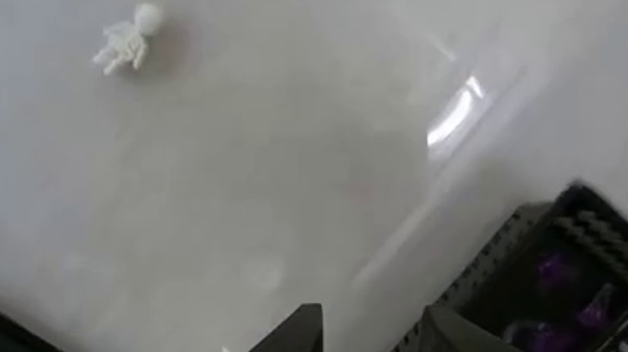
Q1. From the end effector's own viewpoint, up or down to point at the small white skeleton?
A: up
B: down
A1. A

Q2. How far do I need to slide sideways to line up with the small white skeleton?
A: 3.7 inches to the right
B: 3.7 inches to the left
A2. B

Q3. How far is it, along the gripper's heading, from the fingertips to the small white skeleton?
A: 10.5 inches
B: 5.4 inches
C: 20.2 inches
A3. B

